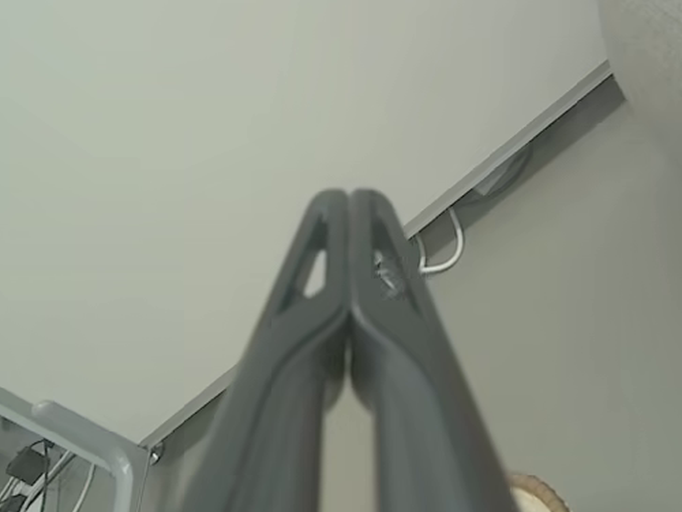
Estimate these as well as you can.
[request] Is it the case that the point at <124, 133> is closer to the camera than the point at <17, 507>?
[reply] Yes
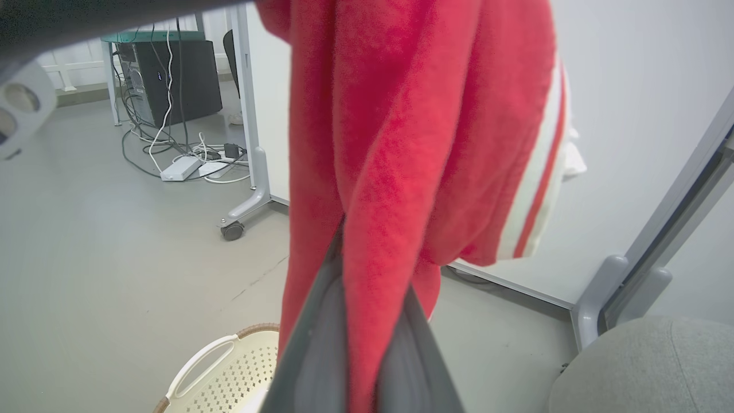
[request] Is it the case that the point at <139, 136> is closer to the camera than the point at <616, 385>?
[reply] No
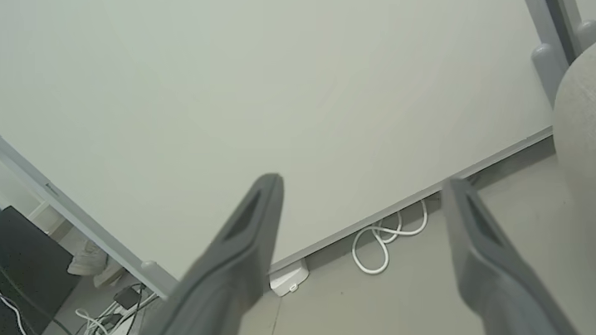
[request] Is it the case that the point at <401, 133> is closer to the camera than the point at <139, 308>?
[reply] Yes
